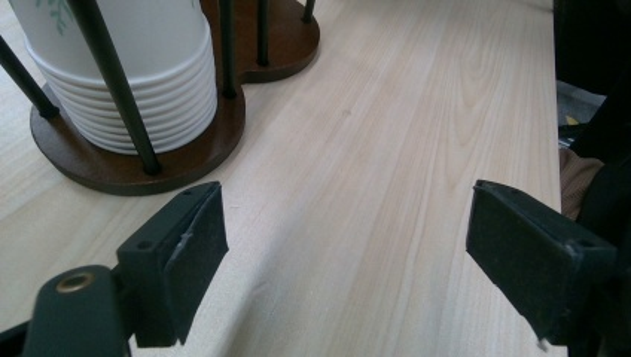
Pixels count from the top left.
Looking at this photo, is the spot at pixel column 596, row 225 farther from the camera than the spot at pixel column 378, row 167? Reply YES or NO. YES.
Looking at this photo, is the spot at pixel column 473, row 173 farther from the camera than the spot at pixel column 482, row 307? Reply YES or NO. YES.
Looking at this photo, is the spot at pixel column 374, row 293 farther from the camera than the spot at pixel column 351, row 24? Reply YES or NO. NO.
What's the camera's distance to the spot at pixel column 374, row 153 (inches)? Approximately 7.9 inches.
